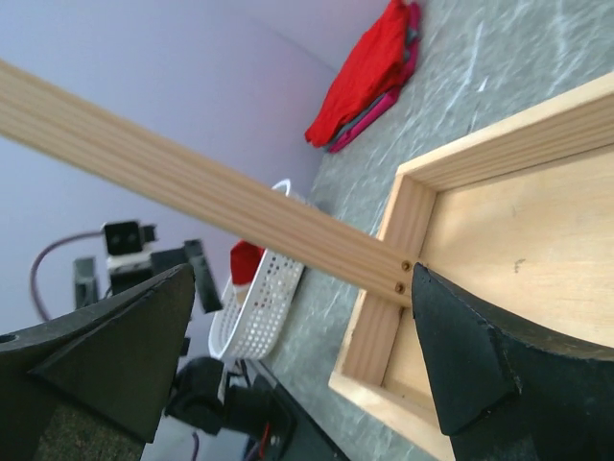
1. In three-dimensional space, how far apart are the spot at (432,360) and the spot at (396,279)? [millimeters] Reply in plain English.
Looks like 236 mm.
2. Give the range difference of the spot at (67,257) relative to the spot at (72,112). [millimeters] Reply in plain English.
About 479 mm further away.
3. Need depth of the spot at (432,360) from the camera. [millimeters] Reply in plain English.
The camera is 123 mm from the spot at (432,360).
4. Say the depth of the spot at (567,176). [millimeters] Reply in plain English.
I'd estimate 267 mm.
5. How far back is the spot at (400,53) relative to the spot at (396,279), as seen by the camera? [millimeters] Reply in plain English.
by 246 mm
6. How far from the camera would you say the spot at (527,284) is? [millimeters] Reply in plain English.
262 mm from the camera.
7. How far is the spot at (567,176) located from the spot at (400,53)? [millimeters] Reply in plain English.
Around 416 mm.
8. distance from the spot at (67,257) to the spot at (72,112)? [millimeters] Reply in plain English.
Approximately 592 mm.
